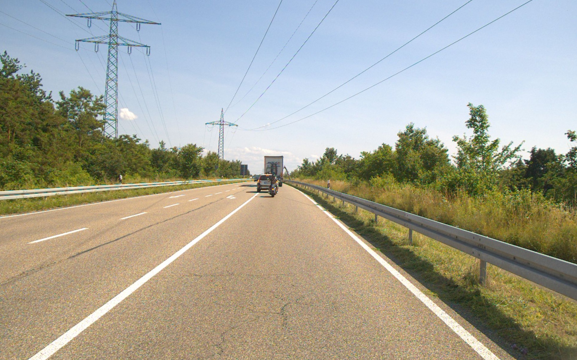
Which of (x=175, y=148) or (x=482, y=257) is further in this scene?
(x=175, y=148)

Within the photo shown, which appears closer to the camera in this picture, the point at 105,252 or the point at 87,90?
the point at 105,252

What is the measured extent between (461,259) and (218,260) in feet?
13.8

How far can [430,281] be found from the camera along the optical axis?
7.24 m

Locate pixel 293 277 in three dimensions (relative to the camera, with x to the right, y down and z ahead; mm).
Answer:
(69, 1362, 7508)

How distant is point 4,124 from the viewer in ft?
116

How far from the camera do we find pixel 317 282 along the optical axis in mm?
7152

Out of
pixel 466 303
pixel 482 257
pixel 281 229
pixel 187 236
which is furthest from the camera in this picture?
pixel 281 229

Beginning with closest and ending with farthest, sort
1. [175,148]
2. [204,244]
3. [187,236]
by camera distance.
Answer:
[204,244], [187,236], [175,148]

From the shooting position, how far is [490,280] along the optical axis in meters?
6.78

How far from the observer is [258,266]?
845 cm

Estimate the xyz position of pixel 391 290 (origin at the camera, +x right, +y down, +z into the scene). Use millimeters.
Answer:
(1357, 1392, 6704)

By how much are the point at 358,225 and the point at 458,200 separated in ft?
17.6

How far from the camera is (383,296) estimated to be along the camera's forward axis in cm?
639

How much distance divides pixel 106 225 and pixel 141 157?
45717 mm

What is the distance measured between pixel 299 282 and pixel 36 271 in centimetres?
403

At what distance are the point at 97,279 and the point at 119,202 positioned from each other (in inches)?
769

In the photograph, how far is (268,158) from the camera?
69.6 metres

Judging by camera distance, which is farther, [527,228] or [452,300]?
[527,228]

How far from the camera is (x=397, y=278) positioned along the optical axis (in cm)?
756

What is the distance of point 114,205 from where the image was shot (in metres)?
23.1

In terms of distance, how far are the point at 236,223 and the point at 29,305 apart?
31.1 ft

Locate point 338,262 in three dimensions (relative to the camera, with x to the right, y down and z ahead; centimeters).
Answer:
(87, 136, 879)
